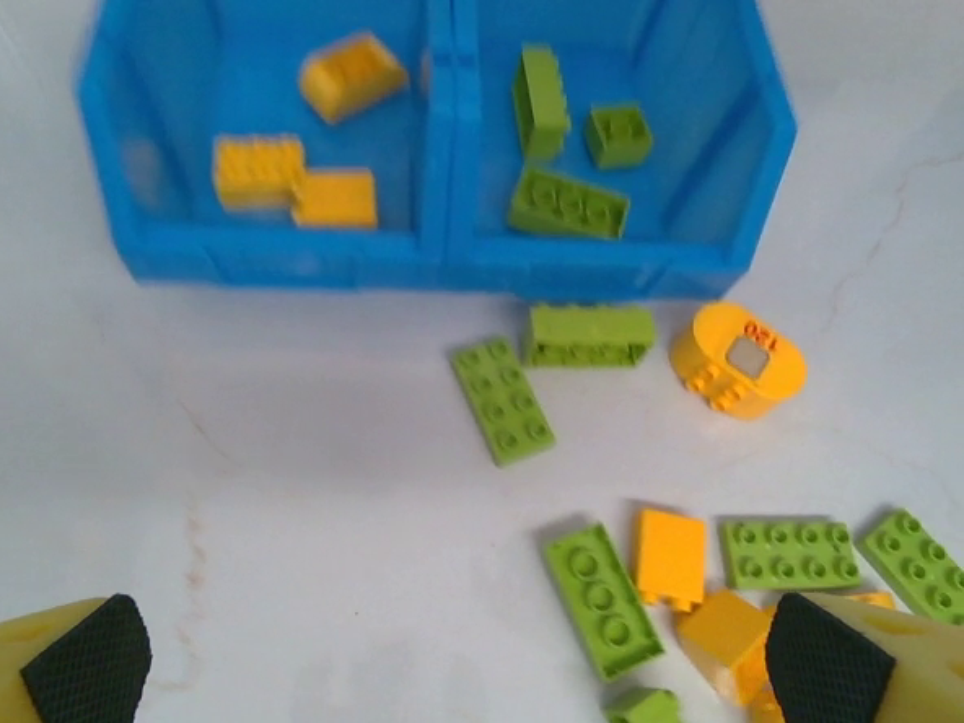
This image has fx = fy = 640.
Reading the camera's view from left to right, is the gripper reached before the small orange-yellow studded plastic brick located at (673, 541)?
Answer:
yes
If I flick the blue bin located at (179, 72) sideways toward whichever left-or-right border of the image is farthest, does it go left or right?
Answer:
right
